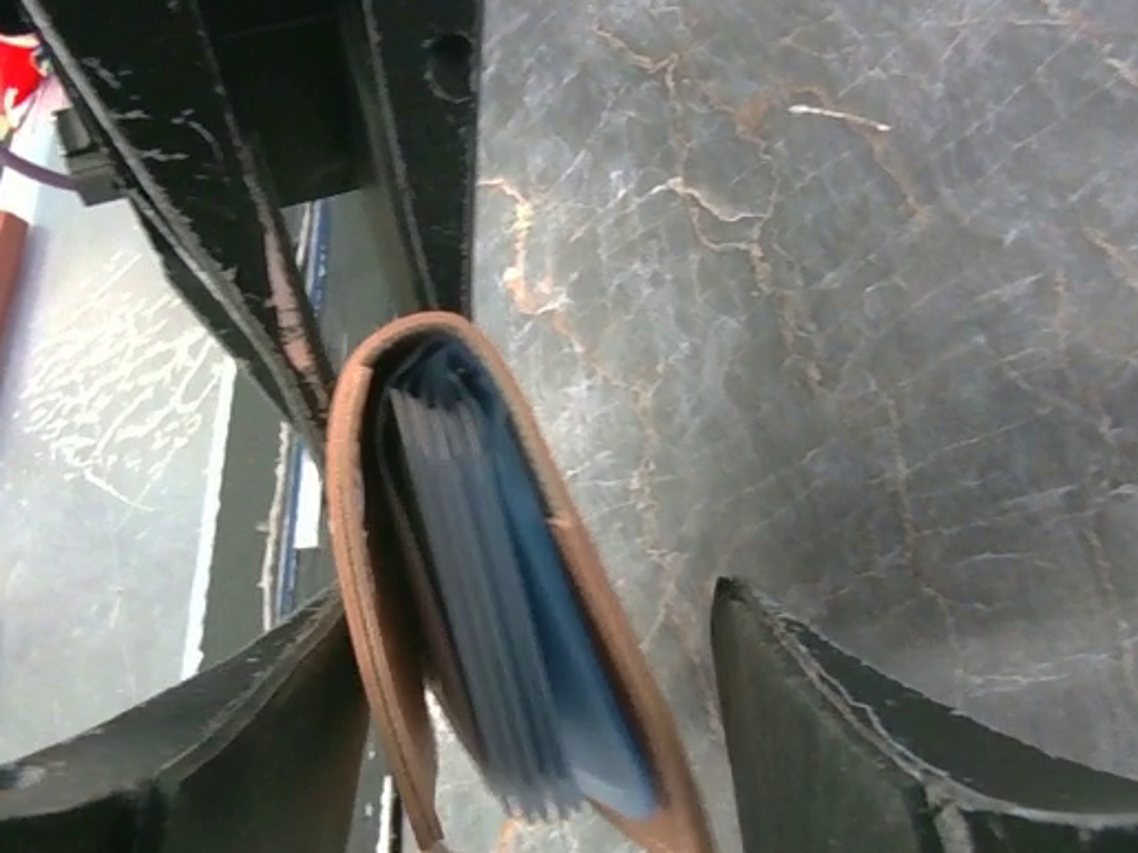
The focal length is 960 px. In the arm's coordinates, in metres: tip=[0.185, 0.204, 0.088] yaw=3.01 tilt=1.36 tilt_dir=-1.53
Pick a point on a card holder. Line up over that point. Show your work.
Card holder: pixel (489, 624)
Spot straight below the gripper: (542, 596)
Gap right in the picture ≈ 0.013 m (measured in the arm's xy plane; from this camera angle, the point appears left of the landing spot)
Gap up in the picture ≈ -0.011 m
Picture right, in the arm's axes = (cos(yaw), sin(yaw)) = (cos(3.01), sin(3.01)) = (-0.991, 0.131)
Picture up, in the arm's axes = (-sin(yaw), cos(yaw)) = (-0.131, -0.991)
Move = gap right × picture right + gap up × picture up = 0.013 × (-0.991, 0.131) + (-0.011) × (-0.131, -0.991) = (-0.011, 0.013) m
Target = tip + move = (0.185, 0.204) + (-0.011, 0.013) = (0.174, 0.217) m
Length of the move = √((-0.011)² + 0.013²) = 0.017 m
Lined up already (within 0.02 m)? 0.017 < 0.02, so yes
